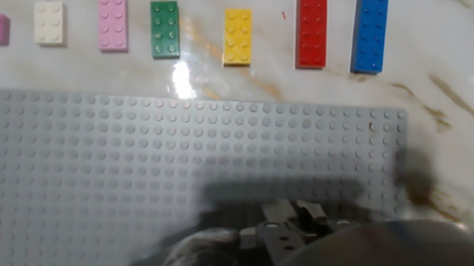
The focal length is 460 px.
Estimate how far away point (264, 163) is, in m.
0.27
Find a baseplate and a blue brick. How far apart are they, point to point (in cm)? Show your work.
Baseplate: at (45, 183), depth ≈ 26.4 cm
Blue brick: at (370, 20), depth ≈ 27.0 cm
Offset in the image plane ≈ 21.2 cm
Depth offset = 27.0 - 26.4 = 0.6 cm
Total distance = √(offset in the image plane² + depth offset²) = √(21.2² + 0.6²) = 21.2 cm
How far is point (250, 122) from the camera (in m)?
0.27
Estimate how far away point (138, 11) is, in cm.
27.4
